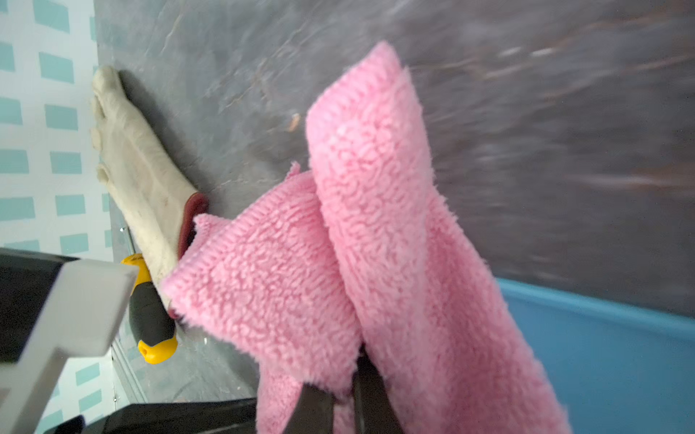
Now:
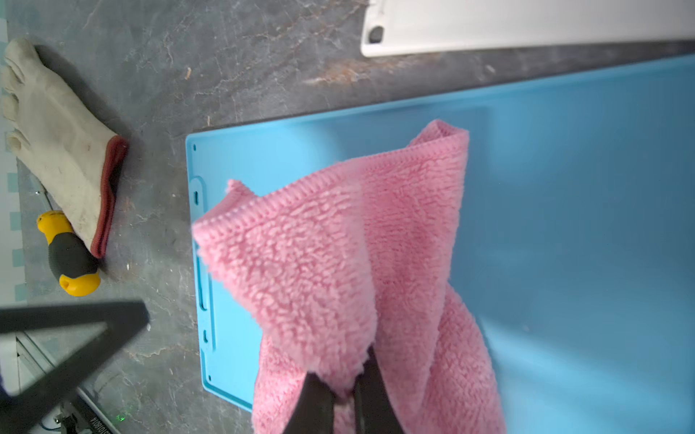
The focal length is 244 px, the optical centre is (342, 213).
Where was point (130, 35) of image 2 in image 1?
[213, 62]
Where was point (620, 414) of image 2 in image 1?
out of view
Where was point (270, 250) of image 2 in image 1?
moved
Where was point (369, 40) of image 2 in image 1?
out of view
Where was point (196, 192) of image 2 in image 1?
hidden
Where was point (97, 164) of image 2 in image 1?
[175, 224]
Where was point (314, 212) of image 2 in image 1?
moved
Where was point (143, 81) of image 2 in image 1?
[228, 125]
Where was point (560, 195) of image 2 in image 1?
out of view
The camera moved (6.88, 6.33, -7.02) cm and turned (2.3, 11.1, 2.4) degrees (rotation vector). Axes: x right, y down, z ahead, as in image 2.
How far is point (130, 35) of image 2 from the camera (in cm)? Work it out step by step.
Same point in image 1: (213, 62)
Lens distortion: small, but non-square pixels can throw off triangulation
Depth by eye ~ 21.0 cm
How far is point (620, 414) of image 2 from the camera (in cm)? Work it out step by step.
Same point in image 1: out of view, so can't triangulate
Depth by eye ~ 9.4 cm
